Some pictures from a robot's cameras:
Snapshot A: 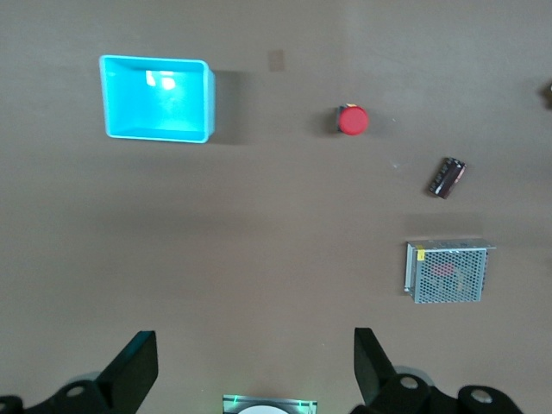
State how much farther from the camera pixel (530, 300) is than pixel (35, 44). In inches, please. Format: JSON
{"answer_in": 3.4}
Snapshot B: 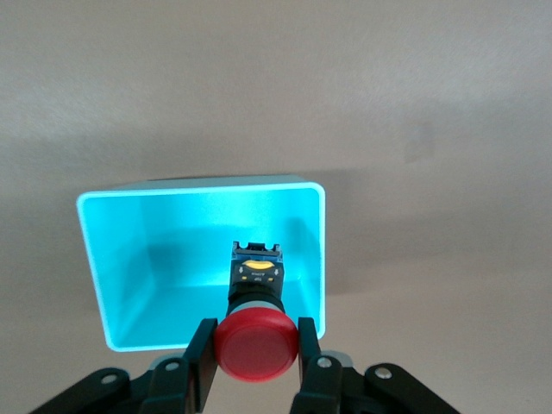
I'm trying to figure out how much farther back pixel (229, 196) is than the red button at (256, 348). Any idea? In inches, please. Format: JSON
{"answer_in": 4.8}
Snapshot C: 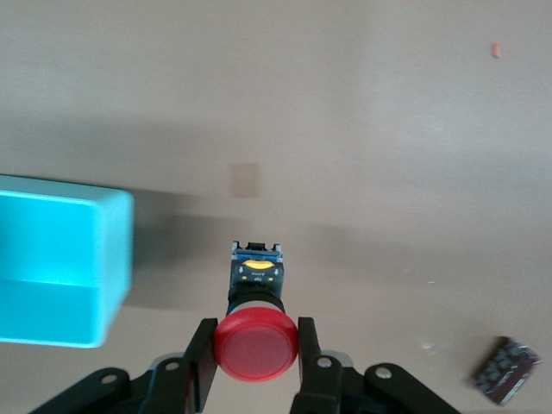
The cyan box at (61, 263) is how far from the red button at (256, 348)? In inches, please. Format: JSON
{"answer_in": 9.2}
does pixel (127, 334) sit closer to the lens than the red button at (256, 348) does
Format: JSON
{"answer": false}
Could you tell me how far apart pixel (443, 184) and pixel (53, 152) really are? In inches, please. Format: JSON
{"answer_in": 12.9}
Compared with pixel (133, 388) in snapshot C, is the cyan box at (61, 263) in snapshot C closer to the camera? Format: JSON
{"answer": false}
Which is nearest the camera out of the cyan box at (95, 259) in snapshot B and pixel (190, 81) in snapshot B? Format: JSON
{"answer": "cyan box at (95, 259) in snapshot B"}
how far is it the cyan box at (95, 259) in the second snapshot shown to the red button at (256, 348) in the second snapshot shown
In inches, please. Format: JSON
{"answer_in": 4.8}
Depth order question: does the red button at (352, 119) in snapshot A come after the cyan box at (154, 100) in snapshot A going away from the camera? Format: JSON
{"answer": false}
